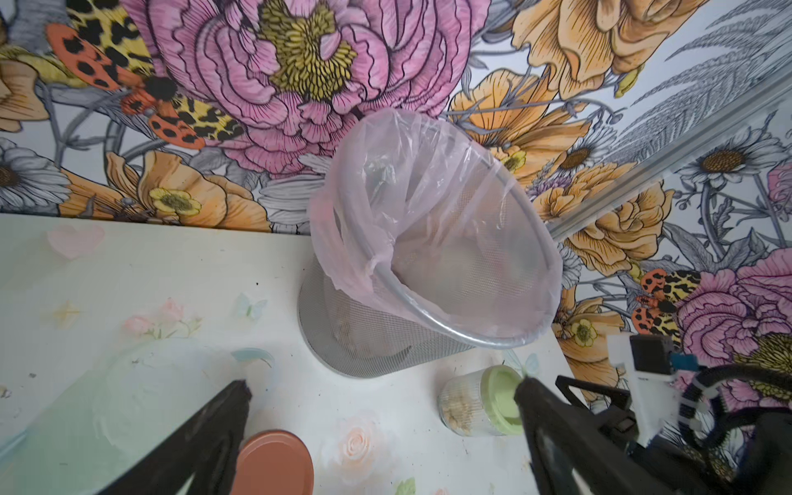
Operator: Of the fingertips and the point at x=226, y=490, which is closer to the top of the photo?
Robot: The fingertips are nearer the top of the photo than the point at x=226, y=490.
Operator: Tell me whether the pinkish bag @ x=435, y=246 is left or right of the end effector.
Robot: From the hand's current position, the pinkish bag @ x=435, y=246 is to the right.
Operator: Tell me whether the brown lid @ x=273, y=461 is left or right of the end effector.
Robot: From the hand's current position, the brown lid @ x=273, y=461 is to the left.
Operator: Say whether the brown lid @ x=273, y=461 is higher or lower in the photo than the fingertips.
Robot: The brown lid @ x=273, y=461 is lower in the photo.
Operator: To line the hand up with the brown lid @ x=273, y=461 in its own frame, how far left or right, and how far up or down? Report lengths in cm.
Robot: To center the brown lid @ x=273, y=461 on the tool axis, the gripper moves 10.4 cm left and 19.7 cm down.
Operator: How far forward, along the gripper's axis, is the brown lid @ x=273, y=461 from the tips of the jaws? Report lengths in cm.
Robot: For the fingertips to be even with the brown lid @ x=273, y=461, the arm must advance 7.9 cm.
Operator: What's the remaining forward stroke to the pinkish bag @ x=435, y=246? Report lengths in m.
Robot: Looking down the gripper's axis, the fingertips are behind the pinkish bag @ x=435, y=246 by 0.338 m.
